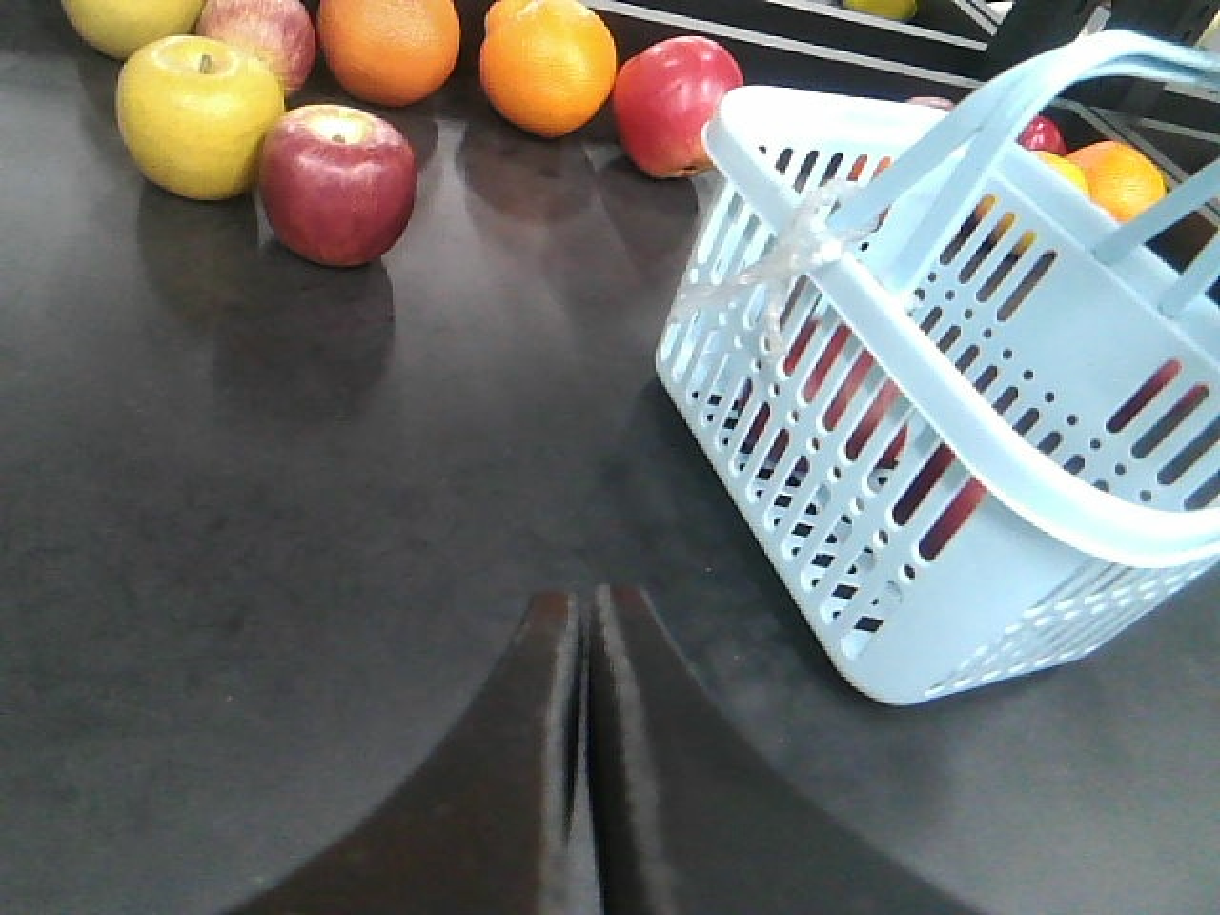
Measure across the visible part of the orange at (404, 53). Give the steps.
True span ≈ 8.6 cm
Edges: (325, 53), (456, 53)
Apparent span = 456 - 325 = 131 px
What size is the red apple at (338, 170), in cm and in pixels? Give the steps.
True span ≈ 8.2 cm
Edges: (338, 105), (338, 265)
Apparent span = 265 - 105 = 160 px
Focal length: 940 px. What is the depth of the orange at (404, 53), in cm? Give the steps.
Distance = focal length × true span / apparent span = 940 × 8.6 / 131 = 61.7 cm
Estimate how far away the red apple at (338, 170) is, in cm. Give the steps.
Distance = focal length × true span / apparent span = 940 × 8.2 / 160 = 48.2 cm
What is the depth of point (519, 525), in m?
0.416
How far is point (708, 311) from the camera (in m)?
0.445
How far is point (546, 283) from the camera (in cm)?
56.2
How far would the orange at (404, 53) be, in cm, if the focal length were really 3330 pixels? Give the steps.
Distance = focal length × true span / apparent span = 3330 × 8.6 / 131 = 218.6 cm
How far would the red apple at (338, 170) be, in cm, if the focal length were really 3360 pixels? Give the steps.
Distance = focal length × true span / apparent span = 3360 × 8.2 / 160 = 172.2 cm
